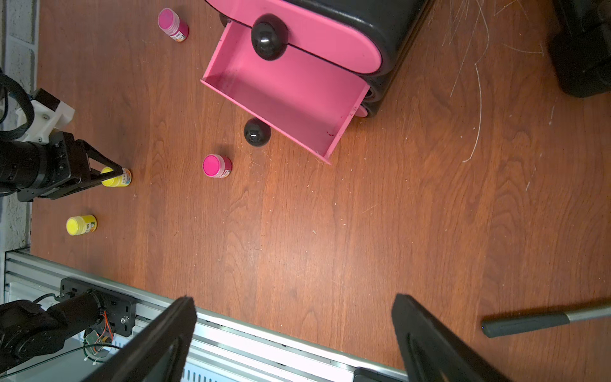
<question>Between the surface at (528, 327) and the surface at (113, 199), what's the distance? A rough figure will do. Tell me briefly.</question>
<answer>The direct distance between the surface at (528, 327) and the surface at (113, 199) works out to 658mm.</answer>
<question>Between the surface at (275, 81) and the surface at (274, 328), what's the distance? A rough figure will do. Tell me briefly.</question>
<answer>The direct distance between the surface at (275, 81) and the surface at (274, 328) works out to 337mm.</answer>
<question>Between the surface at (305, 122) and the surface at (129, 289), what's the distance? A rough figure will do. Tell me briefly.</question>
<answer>The direct distance between the surface at (305, 122) and the surface at (129, 289) works out to 453mm.</answer>
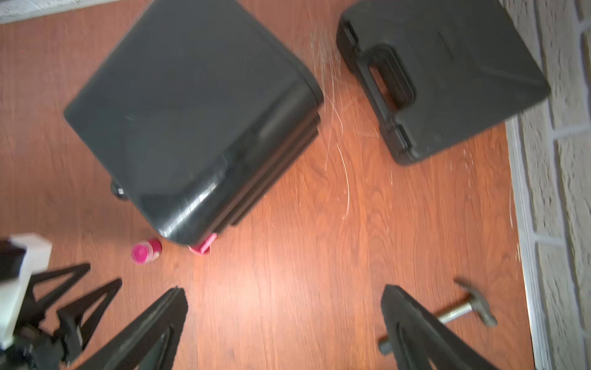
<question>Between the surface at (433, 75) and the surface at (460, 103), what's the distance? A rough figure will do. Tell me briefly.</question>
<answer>The direct distance between the surface at (433, 75) and the surface at (460, 103) works out to 48mm.</answer>
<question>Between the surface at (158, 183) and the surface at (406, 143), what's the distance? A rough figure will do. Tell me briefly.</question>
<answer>The direct distance between the surface at (158, 183) and the surface at (406, 143) works out to 295mm.</answer>
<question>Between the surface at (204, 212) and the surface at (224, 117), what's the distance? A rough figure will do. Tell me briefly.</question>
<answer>The direct distance between the surface at (204, 212) and the surface at (224, 117) works out to 83mm.</answer>
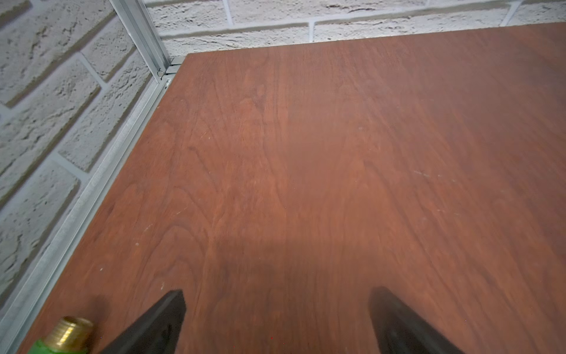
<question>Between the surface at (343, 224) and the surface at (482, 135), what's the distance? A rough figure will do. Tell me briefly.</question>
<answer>The direct distance between the surface at (343, 224) and the surface at (482, 135) works out to 165mm.</answer>
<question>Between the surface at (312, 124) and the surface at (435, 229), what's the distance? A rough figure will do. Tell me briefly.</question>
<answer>The direct distance between the surface at (312, 124) and the surface at (435, 229) works out to 144mm.</answer>
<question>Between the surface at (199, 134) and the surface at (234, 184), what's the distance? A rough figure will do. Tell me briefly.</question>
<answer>The direct distance between the surface at (199, 134) and the surface at (234, 184) works out to 89mm.</answer>
